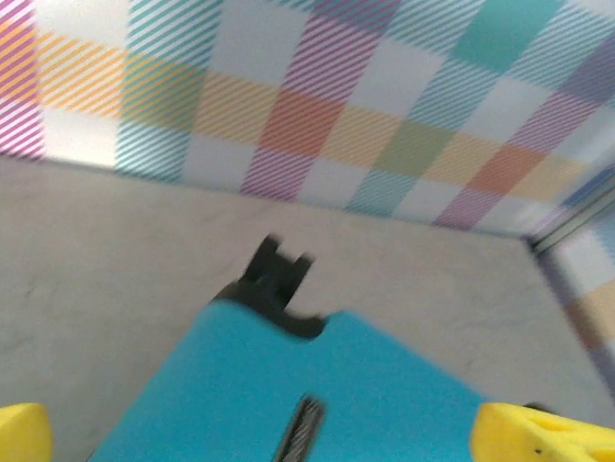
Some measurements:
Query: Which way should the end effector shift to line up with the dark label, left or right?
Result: right
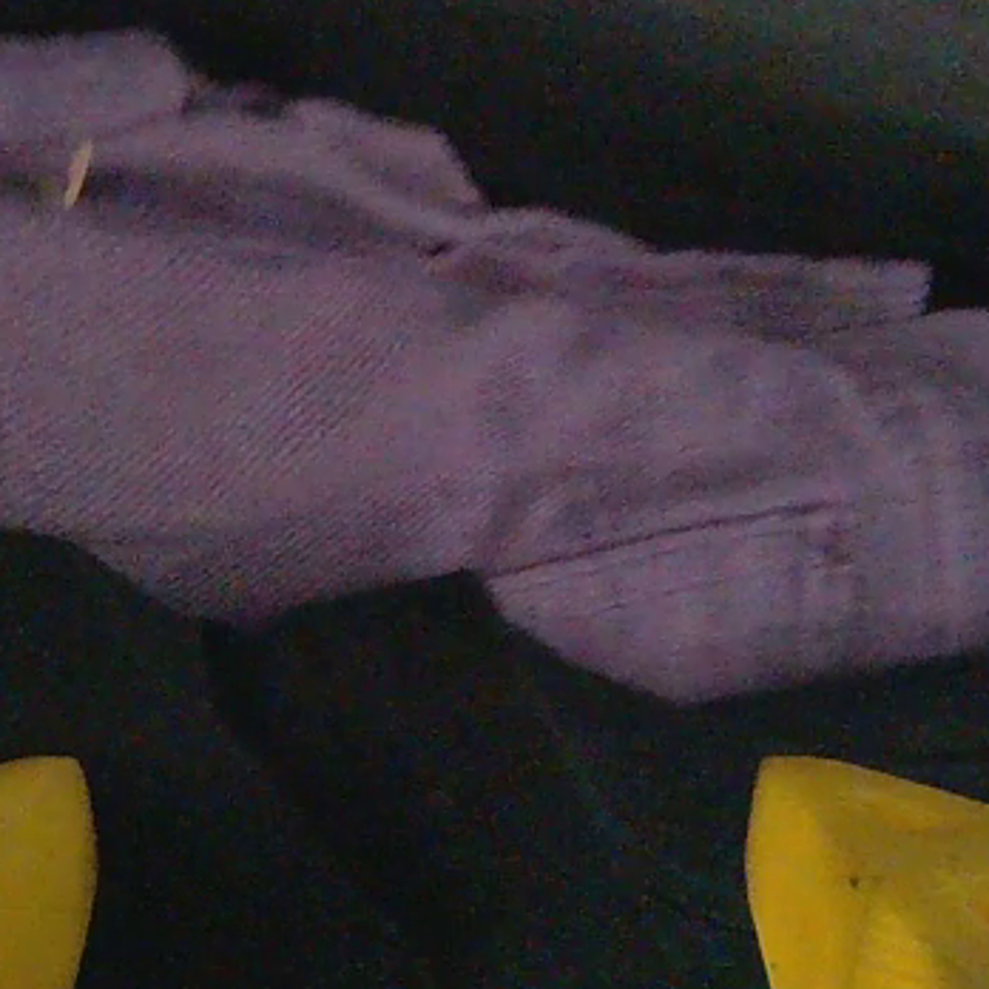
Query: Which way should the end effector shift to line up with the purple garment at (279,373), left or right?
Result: left
